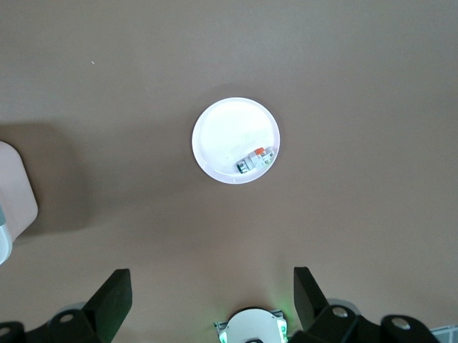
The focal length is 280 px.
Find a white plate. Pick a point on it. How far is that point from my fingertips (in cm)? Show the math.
Where the fingertips would meet: pixel (212, 273), depth ≈ 16.4 cm
White plate: pixel (236, 126), depth ≈ 58.6 cm
Forward = object depth - fingertip depth = 58.6 - 16.4 = 42.2 cm
Right of the fingertips ≈ 2.3 cm
Down from the fingertips ≈ -15.7 cm
Total distance = sqrt(forward^2 + right^2 + down^2) = sqrt(42.2^2 + 2.3^2 + (-15.7)^2) = 45.1 cm
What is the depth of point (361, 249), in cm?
70.6
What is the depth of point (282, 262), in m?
0.70
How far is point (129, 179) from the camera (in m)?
0.61
